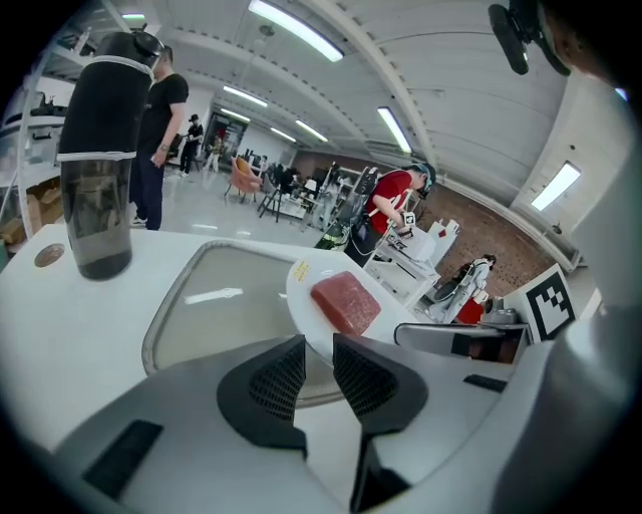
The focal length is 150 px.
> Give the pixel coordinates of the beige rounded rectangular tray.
(221,301)
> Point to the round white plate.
(301,285)
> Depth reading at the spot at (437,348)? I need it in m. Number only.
0.11
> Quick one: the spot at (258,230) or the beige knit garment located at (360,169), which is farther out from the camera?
Not visible.
